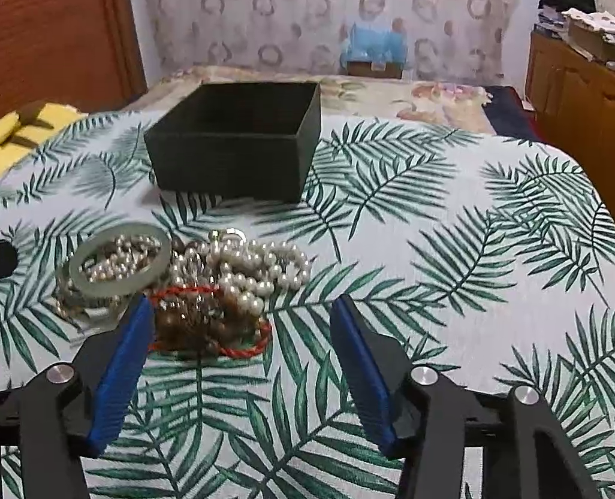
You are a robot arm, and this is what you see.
Q: Compute the depth of the spot at pixel (168, 41) in camera coordinates. [mm] Reply in plain English.
A: The scene depth at the spot at pixel (168, 41) is 1996 mm.
Q: In terms of depth, which comes first from the camera: the spot at pixel (377, 175) or the spot at pixel (126, 35)? Reply in plain English.
A: Comparing the spot at pixel (377, 175) with the spot at pixel (126, 35), the nearer to the camera is the spot at pixel (377, 175).
Q: For this image, is the spot at pixel (329, 256) less than 100 mm away from the camera? (yes/no)
A: No.
